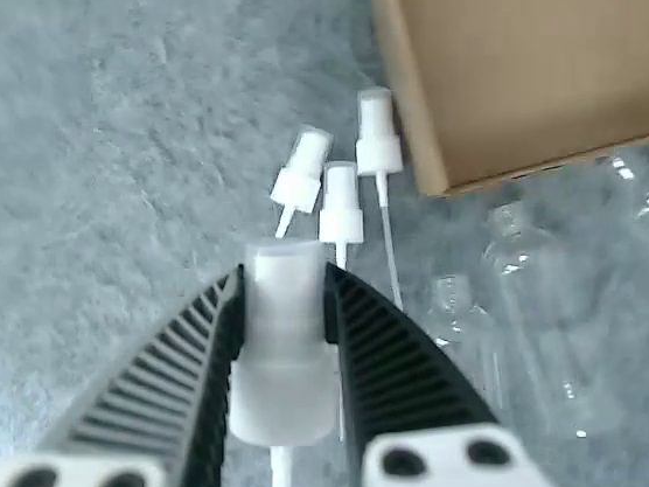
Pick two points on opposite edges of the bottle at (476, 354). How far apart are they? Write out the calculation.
Real span: about 7.3 cm
Opposite edges: (433, 283), (506, 403)
Span in the image = sqrt((506 - 433)^2 + (403 - 283)^2) = 140 px
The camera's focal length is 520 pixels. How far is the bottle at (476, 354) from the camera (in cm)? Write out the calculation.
Depth = focal length * real span / span in the image = 520 * 7.3 / 140 = 27.1 cm
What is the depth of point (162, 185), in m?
0.29
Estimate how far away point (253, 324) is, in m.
0.13
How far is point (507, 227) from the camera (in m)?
0.27
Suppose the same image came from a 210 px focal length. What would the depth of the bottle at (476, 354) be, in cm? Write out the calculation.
Depth = focal length * real span / span in the image = 210 * 7.3 / 140 = 10.9 cm
